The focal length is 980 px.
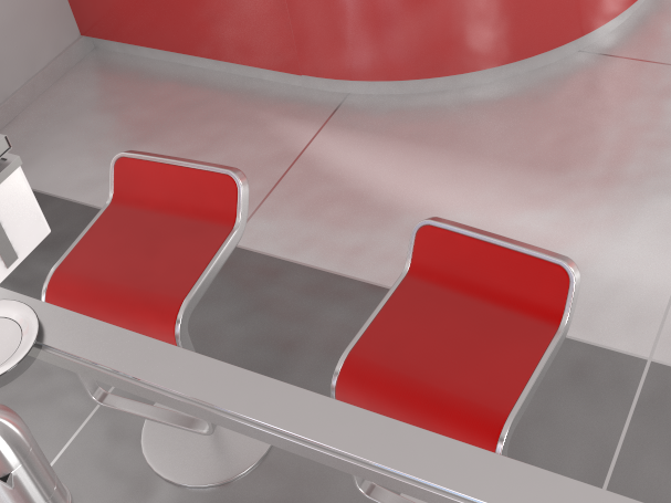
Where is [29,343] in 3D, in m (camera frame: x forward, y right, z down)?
(1.90, -0.58, 0.17)

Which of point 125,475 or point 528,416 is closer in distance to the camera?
point 125,475

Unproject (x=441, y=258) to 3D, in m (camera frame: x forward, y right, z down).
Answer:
(2.21, 0.24, 0.01)

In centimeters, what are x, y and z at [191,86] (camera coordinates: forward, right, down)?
(430, -63, -72)

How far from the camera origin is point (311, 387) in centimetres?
301

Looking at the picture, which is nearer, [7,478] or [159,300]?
[7,478]

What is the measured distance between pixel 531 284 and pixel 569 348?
0.93 m

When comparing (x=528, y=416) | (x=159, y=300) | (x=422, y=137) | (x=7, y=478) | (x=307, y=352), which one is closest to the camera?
(x=7, y=478)

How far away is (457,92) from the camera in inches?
157

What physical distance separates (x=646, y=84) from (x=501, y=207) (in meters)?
0.90

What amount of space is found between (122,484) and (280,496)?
0.89ft

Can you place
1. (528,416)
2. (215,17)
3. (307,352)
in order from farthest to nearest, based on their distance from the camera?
(215,17) > (307,352) > (528,416)

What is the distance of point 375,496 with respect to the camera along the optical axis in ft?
5.14

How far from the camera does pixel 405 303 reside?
220 cm

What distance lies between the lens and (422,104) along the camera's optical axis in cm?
396

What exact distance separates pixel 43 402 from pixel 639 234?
2.14 metres

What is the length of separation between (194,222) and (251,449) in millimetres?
954

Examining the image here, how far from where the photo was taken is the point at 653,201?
3.36 m

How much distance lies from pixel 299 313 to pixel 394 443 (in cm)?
163

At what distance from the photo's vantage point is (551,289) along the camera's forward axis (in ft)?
6.85

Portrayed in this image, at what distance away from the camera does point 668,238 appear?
3.22 metres

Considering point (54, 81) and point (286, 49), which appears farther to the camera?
point (54, 81)

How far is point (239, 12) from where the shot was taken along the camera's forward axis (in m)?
3.99
